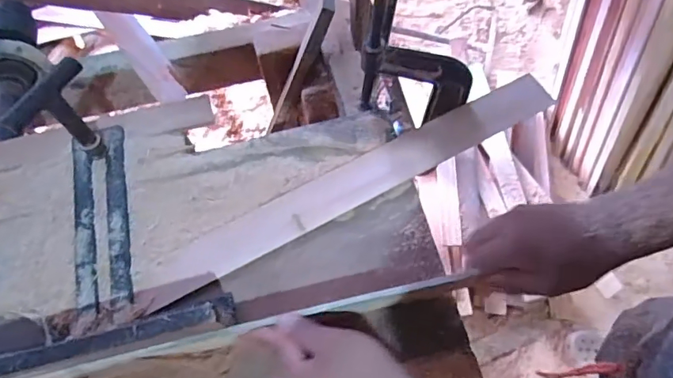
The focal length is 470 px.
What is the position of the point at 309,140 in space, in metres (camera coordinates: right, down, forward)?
(-0.034, -0.060, 0.585)

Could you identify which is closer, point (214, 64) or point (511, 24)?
point (214, 64)

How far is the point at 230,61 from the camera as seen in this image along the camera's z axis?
0.808 meters

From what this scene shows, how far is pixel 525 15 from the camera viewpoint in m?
1.758

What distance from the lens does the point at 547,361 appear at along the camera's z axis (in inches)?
48.83

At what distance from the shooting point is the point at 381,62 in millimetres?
559

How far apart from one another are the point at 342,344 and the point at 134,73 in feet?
1.990

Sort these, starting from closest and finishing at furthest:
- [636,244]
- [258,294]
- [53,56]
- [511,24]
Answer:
[636,244], [258,294], [53,56], [511,24]

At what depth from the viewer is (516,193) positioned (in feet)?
4.397

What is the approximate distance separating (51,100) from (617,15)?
47.53 inches

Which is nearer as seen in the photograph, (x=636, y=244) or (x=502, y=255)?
(x=636, y=244)

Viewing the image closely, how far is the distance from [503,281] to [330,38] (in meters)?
0.474

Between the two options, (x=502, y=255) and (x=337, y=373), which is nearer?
(x=337, y=373)

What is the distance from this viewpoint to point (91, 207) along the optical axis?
559mm

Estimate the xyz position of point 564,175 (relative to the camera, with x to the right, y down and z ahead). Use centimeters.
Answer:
(72.4, -4.1, 149.8)

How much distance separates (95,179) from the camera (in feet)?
1.879

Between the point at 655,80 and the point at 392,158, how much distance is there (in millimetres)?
1035

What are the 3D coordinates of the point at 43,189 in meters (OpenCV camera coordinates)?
(-0.353, 0.000, 0.575)

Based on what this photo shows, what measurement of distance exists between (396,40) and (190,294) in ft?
4.461

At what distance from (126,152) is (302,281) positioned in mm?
278

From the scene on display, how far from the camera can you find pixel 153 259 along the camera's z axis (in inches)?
20.83

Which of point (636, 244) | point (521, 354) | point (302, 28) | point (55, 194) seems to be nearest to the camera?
point (636, 244)

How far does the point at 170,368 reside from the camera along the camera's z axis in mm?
484
